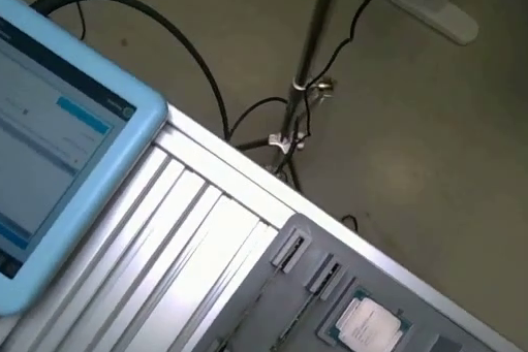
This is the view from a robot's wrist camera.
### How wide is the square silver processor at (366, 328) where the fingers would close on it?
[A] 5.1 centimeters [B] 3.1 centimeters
[A]

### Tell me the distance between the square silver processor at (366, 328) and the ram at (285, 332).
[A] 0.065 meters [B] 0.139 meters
[A]

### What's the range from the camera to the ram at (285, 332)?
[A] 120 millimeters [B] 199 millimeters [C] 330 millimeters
[C]

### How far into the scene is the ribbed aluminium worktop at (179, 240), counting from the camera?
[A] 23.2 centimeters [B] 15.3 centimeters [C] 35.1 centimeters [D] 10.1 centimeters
[C]

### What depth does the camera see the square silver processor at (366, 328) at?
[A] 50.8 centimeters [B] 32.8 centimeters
[B]

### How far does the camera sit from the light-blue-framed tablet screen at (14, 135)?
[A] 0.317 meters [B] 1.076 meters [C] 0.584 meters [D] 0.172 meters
[A]

